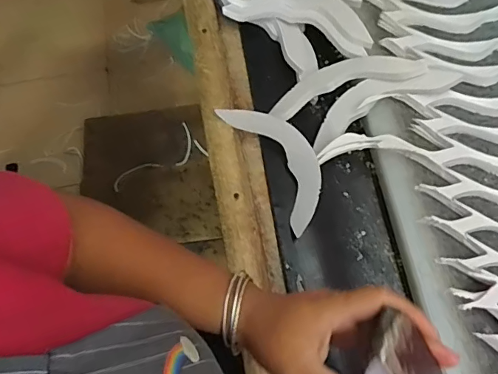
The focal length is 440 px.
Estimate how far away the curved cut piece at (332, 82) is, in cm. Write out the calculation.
Endpoints: (269, 113), (421, 62)
True size: about 19.9 cm
Size in pixels = sqrt((421 - 269)^2 + (113 - 62)^2) = 160 px
Depth = focal length * true size / size in pixels = 440 * 19.9 / 160 = 54.7 cm
